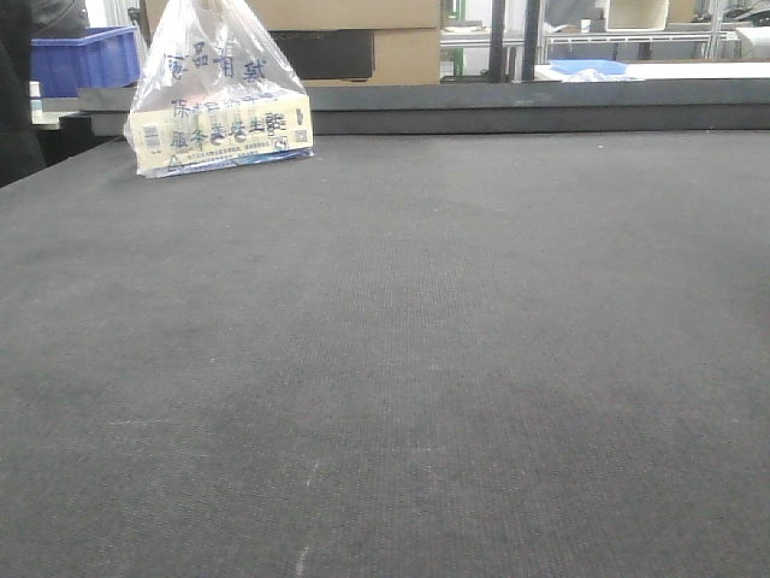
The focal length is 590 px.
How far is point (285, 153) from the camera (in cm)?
84.4
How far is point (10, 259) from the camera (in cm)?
52.5
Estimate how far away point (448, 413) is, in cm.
30.8
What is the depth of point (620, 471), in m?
0.27
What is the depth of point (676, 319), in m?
0.40
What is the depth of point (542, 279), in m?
0.46
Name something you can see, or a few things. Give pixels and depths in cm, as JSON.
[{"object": "clear plastic bag with box", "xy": [227, 98], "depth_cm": 79.0}, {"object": "large cardboard box", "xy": [407, 34], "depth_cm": 97.9}, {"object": "blue plastic crate", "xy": [104, 55], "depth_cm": 180.2}, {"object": "black vertical pole", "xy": [497, 27], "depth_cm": 195.8}]
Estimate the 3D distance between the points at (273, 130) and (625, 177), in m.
0.47
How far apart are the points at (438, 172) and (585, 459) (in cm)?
54.0
